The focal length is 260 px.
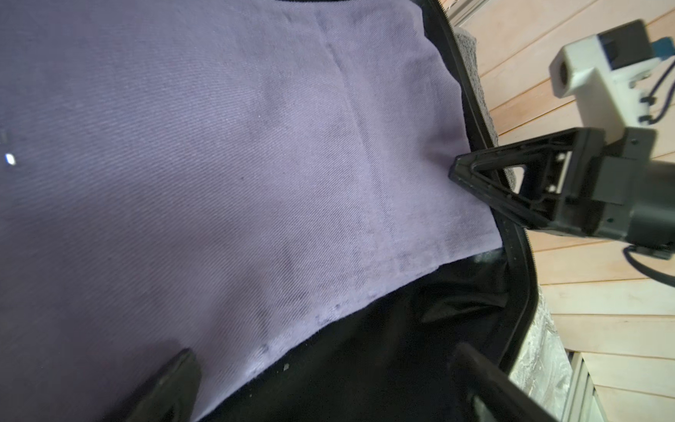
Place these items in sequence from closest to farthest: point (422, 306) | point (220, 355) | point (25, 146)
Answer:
point (25, 146), point (220, 355), point (422, 306)

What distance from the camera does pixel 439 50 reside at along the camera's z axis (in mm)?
278

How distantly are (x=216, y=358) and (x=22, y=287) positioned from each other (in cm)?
6.4

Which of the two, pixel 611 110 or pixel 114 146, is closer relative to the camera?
pixel 114 146

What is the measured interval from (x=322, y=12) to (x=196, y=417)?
0.870 feet

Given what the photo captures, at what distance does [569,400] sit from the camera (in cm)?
48.8

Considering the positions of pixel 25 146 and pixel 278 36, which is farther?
pixel 278 36

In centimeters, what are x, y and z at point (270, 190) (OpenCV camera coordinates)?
(-3.6, -1.0, 13.7)

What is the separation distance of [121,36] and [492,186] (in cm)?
23.9

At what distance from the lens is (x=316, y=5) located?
21.9 centimetres

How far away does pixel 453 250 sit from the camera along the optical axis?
0.234m

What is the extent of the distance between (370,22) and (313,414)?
28.9 cm

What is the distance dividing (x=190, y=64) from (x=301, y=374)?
0.598 feet

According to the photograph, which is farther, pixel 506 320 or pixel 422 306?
pixel 422 306

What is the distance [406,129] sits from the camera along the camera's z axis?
0.238m

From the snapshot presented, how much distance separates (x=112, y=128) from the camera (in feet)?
0.291

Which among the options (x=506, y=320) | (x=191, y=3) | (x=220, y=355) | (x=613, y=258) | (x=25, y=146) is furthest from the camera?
(x=613, y=258)

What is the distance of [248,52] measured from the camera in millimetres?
150

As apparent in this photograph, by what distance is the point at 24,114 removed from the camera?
2.90 inches

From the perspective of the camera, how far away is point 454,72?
27.1 centimetres

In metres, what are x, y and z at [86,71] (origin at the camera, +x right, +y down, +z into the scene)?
(-0.088, -0.046, 0.086)

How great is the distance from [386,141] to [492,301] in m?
0.159

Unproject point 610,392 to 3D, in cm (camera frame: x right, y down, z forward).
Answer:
(56.3, 35.1, 56.2)
